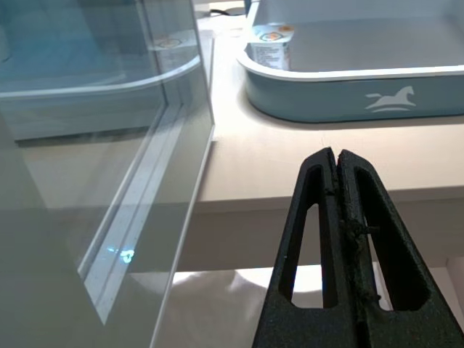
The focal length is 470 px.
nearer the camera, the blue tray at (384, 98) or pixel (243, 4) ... the blue tray at (384, 98)
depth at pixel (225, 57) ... 705mm
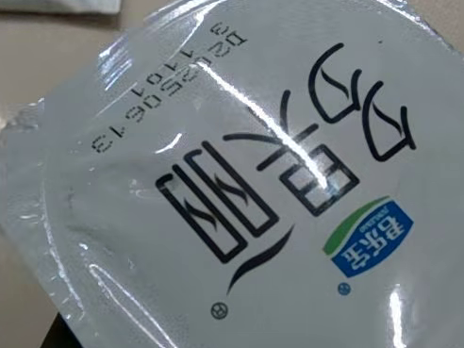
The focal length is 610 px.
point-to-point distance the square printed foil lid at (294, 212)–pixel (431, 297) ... 21mm
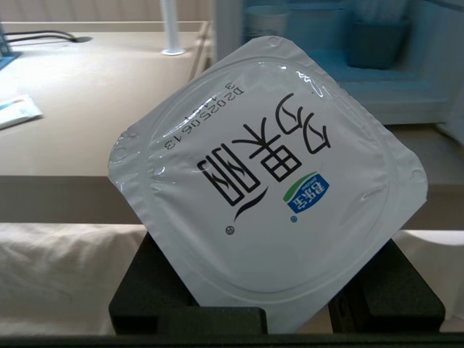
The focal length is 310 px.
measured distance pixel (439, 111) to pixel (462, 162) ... 89mm
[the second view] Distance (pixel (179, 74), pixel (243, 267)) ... 30mm
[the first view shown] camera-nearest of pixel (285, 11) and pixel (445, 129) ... pixel (445, 129)
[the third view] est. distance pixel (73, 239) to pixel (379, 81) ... 701mm
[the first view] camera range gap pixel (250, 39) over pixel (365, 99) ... 81mm
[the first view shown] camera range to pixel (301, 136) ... 512mm
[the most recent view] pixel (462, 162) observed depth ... 433mm
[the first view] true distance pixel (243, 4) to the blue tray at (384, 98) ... 502mm
